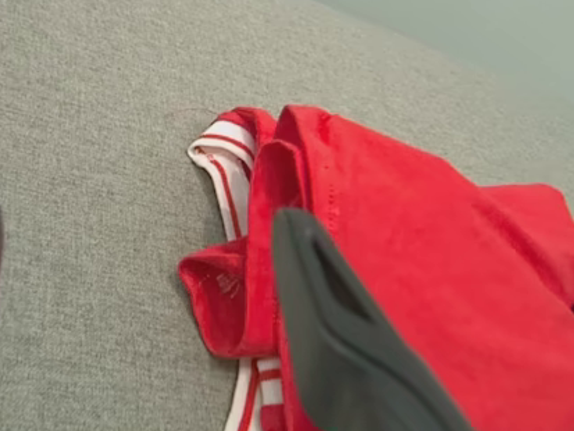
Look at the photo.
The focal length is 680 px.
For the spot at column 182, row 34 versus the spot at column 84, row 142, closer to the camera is the spot at column 84, row 142.
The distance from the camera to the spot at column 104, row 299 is twenty-one centimetres.
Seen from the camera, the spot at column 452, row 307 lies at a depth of twenty-eight centimetres.
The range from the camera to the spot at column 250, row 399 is twenty-three centimetres.
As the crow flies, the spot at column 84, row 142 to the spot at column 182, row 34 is eleven centimetres.
